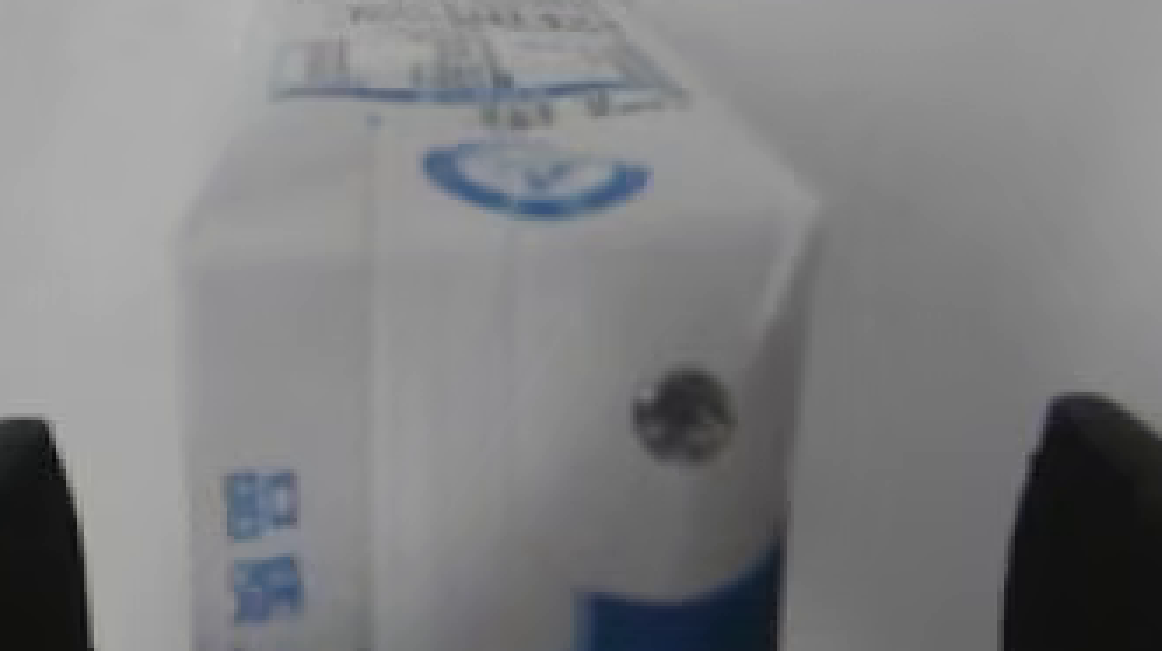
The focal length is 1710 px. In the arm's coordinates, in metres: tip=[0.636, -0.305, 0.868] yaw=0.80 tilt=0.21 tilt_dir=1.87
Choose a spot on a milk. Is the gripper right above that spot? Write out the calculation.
Milk: pixel (463, 295)
Spot straight below the gripper: (561, 552)
Error right in the image ≈ -0.008 m
Error up in the image ≈ 0.026 m
Image right, in the arm's axes = (cos(yaw), sin(yaw)) = (cos(0.80), sin(0.80)) = (0.697, 0.717)
Image up, in the arm's axes = (-sin(yaw), cos(yaw)) = (-0.717, 0.697)
Move = error right × image right + error up × image up = -0.008 × (0.697, 0.717) + 0.026 × (-0.717, 0.697) = (-0.024, 0.012) m
Target = tip + move = (0.636, -0.305) + (-0.024, 0.012) = (0.612, -0.293) m
Distance to move = √((-0.024)² + 0.012²) = 0.027 m
Lined up (within 0.02 m)? 0.027 ≥ 0.02, so no
